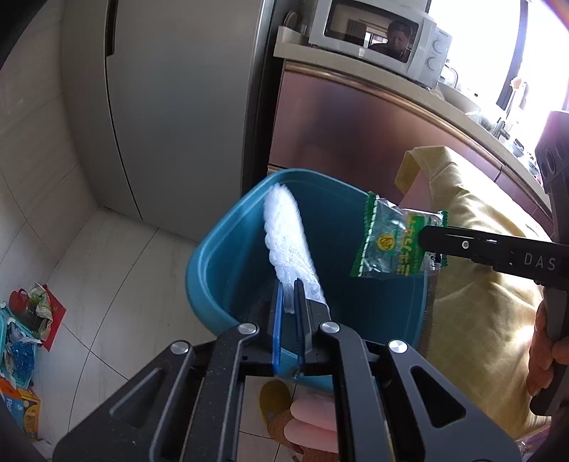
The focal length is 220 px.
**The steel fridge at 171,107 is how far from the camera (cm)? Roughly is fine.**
Around 46 centimeters.

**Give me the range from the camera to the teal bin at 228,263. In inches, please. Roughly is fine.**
Somewhere near 8 inches.

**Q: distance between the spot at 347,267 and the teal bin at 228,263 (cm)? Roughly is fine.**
That's roughly 17 centimeters.

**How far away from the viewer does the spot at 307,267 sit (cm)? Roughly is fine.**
That's 13 centimeters.

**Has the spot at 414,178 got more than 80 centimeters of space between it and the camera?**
no

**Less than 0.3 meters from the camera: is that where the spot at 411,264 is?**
yes

